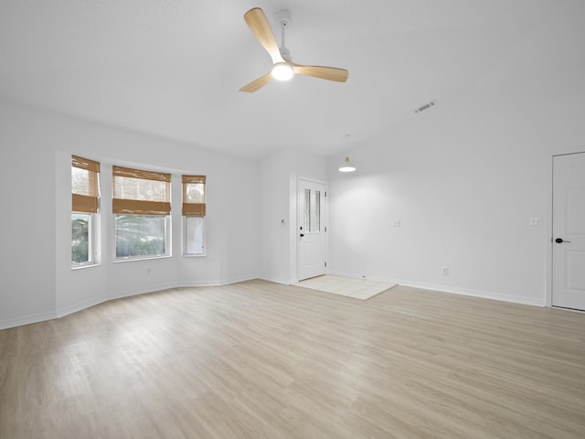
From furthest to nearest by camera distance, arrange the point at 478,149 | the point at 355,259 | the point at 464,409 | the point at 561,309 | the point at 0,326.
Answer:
1. the point at 355,259
2. the point at 478,149
3. the point at 561,309
4. the point at 0,326
5. the point at 464,409

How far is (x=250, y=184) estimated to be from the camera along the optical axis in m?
5.90

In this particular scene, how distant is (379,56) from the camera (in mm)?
3266

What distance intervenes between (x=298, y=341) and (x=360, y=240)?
3.49m

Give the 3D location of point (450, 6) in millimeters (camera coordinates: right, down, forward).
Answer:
(1650, -2224, 2664)

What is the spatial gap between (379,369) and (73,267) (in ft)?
14.4

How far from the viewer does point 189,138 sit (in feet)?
15.1

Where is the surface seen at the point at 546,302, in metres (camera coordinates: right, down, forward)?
(3.83, 1.25, 3.84)

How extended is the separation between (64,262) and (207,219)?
2348mm

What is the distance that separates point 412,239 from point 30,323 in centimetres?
611

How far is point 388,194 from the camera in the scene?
5426 mm

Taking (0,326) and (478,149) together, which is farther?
(478,149)

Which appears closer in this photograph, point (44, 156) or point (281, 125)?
point (44, 156)

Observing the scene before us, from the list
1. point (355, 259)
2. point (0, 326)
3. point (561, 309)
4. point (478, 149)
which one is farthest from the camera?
point (355, 259)

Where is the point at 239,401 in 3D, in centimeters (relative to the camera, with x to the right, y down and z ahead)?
(-39, 132, 184)

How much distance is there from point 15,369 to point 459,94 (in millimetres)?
6733

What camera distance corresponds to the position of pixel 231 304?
4.05 metres

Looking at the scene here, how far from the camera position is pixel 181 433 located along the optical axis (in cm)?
155

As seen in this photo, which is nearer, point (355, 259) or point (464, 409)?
point (464, 409)

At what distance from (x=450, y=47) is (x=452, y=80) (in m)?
0.82

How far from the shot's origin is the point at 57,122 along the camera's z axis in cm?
347

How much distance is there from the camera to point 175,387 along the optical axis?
6.56 feet

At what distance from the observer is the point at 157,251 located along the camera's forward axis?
502 cm
